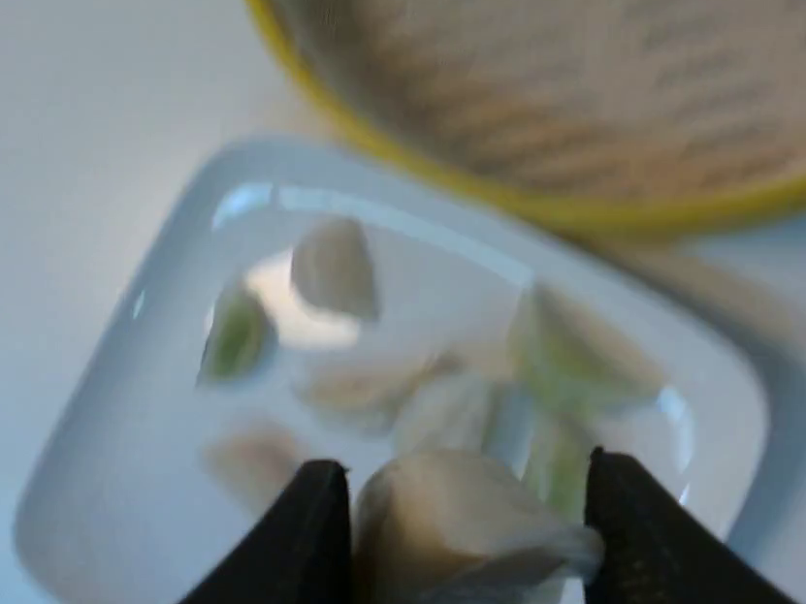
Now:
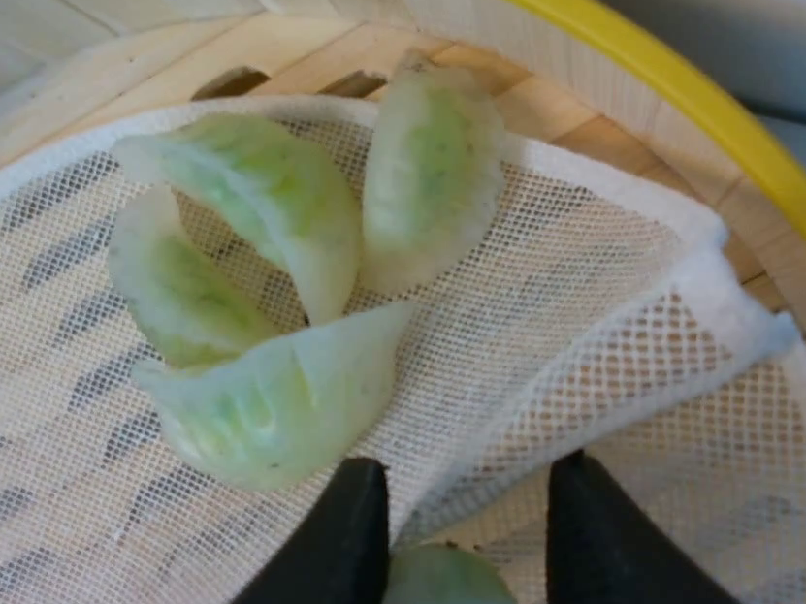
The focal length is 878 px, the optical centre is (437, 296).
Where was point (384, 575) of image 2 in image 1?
on the gripper
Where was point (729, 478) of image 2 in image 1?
out of view
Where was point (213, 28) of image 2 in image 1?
out of view
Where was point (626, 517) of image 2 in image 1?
on the gripper
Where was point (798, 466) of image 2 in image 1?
out of view
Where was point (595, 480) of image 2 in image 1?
on the gripper
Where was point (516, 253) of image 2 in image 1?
out of view
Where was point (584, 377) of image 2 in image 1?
out of view
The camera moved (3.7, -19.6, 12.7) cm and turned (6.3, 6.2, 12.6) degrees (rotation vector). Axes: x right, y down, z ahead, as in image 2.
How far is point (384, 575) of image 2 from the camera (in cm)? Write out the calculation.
Match in image 1: it moves with the camera, so can't triangulate
Depth ≈ 10.5 cm
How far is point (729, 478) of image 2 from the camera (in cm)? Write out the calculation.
Match in image 1: out of view, so can't triangulate
Depth ≈ 16.2 cm
